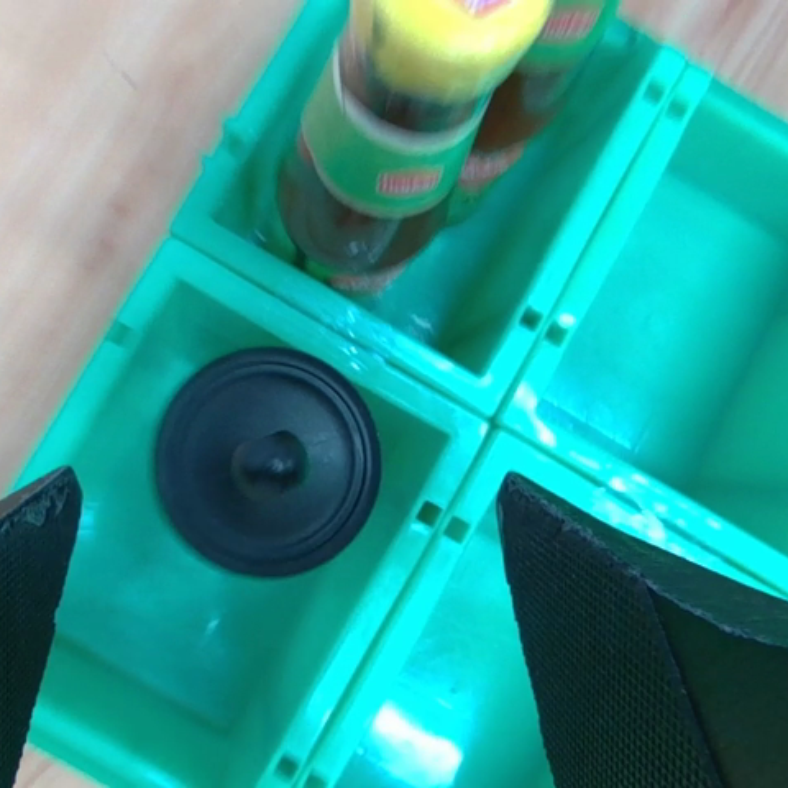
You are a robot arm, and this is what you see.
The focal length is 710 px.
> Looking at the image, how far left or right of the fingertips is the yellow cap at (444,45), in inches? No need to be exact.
1 in right
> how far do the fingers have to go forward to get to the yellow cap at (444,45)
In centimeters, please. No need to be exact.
4 cm
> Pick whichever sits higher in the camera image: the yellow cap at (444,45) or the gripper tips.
the yellow cap at (444,45)
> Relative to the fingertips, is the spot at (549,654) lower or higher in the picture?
lower
